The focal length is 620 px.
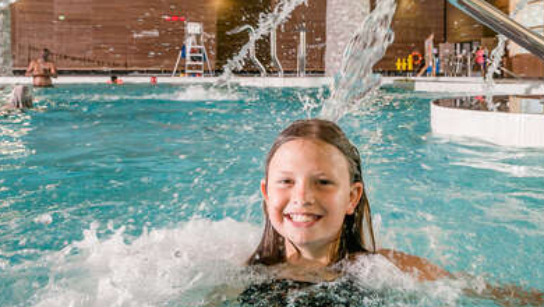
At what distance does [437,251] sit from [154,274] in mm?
1283

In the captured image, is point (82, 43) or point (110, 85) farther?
point (82, 43)

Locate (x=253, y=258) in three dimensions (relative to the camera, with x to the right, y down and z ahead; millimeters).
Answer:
(-61, 339, 1998)

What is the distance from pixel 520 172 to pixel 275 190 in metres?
3.07

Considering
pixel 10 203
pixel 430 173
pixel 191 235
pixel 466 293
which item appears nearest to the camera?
pixel 466 293

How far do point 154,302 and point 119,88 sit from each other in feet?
42.4

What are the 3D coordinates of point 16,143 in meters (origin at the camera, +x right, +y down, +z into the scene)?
(-2.38, -0.10, 5.73)

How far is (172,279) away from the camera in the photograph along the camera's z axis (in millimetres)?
2137

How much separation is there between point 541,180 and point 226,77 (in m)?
15.1

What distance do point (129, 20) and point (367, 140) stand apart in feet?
60.5

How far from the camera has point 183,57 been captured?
74.8ft

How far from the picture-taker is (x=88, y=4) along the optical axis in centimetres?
2254

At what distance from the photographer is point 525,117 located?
16.1 ft

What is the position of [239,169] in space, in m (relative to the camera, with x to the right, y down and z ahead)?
(-0.25, 0.12, 4.63)

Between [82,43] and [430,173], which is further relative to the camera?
[82,43]

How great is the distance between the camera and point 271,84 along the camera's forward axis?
15.4 meters

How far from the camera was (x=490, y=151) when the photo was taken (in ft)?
16.3

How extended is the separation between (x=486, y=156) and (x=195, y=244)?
9.65 ft

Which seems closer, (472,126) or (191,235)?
(191,235)

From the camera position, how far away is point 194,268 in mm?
2224

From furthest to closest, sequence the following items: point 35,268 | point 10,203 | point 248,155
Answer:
point 248,155
point 10,203
point 35,268

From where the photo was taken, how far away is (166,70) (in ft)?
76.0

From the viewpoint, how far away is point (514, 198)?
3.64m
